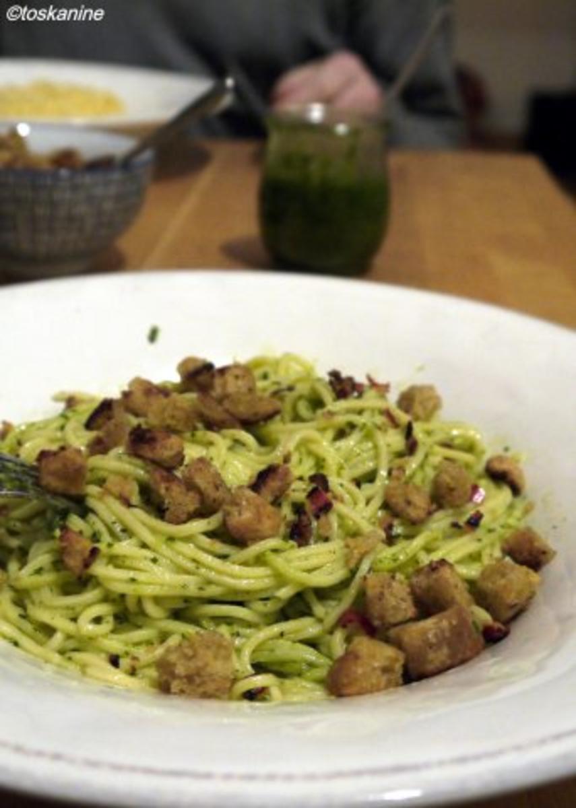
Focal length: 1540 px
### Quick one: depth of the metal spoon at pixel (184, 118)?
About 76.5 cm

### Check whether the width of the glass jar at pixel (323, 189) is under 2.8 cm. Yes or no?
No

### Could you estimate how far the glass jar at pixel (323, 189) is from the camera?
About 75.4 cm

